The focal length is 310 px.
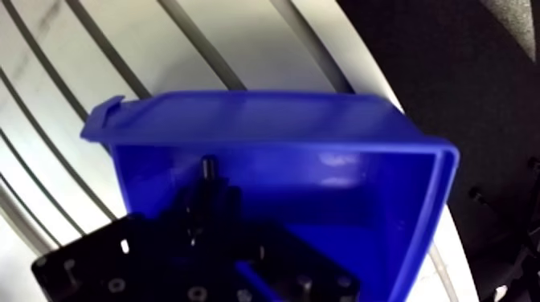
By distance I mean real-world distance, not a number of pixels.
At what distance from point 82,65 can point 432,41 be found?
1.133 m

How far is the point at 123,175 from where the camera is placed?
0.166 metres

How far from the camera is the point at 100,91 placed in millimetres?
181

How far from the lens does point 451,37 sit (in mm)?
937

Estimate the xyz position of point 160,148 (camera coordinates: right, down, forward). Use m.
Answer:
(-0.067, -0.007, 0.186)

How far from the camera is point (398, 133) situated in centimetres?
11.0

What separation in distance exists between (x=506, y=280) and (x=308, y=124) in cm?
204.7

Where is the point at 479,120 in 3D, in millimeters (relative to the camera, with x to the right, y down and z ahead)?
(898, -163, 1069)

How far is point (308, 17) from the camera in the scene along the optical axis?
0.152 meters

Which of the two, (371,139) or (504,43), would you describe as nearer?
(371,139)

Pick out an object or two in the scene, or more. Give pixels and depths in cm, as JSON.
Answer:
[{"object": "blue bin", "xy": [321, 120], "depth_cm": 12.3}]

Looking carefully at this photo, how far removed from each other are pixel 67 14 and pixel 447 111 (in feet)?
4.097

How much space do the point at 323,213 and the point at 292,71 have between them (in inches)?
3.69

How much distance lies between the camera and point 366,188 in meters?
0.187

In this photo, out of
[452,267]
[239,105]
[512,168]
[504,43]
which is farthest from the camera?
[512,168]

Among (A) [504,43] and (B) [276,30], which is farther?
(A) [504,43]

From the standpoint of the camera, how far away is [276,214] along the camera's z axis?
0.676ft

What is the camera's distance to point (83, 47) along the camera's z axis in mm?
168
